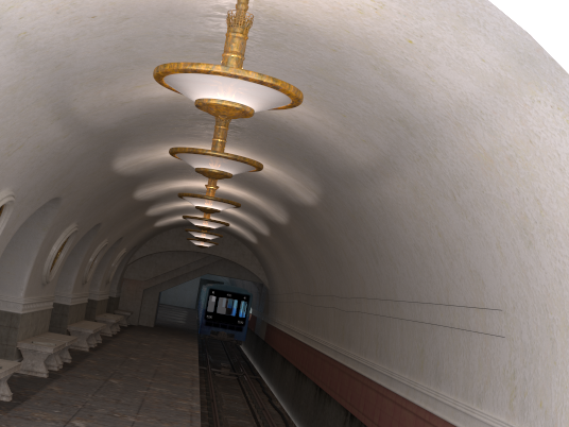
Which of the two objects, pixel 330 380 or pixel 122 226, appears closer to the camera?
pixel 330 380

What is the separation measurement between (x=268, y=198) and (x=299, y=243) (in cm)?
230

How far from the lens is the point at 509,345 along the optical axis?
8.27 metres

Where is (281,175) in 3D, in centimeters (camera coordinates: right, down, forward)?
(-5, -58, 1485)

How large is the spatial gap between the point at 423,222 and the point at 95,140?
14.2 feet

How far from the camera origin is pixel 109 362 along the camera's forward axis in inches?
762

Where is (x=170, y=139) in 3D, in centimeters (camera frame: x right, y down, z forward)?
(-163, -105, 1344)

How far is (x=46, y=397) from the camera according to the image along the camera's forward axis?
1290 cm

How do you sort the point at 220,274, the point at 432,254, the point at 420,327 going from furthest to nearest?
the point at 220,274 → the point at 420,327 → the point at 432,254

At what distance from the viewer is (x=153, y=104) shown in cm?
1075

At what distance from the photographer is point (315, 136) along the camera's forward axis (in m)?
10.9

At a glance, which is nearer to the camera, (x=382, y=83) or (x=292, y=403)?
(x=382, y=83)

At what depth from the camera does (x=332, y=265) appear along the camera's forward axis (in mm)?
17358

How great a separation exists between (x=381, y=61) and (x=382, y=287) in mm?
6592

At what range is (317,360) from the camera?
2010cm

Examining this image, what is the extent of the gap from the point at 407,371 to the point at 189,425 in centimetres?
309

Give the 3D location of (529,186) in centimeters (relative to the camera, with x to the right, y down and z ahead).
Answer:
(171, -18, 680)

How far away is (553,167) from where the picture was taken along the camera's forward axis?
20.5ft

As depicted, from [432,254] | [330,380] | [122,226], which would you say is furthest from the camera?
[122,226]

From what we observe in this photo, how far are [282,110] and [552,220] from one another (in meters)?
4.30

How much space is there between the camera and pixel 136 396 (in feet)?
48.4

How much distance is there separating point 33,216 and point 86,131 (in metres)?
4.11

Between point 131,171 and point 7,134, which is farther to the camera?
point 131,171
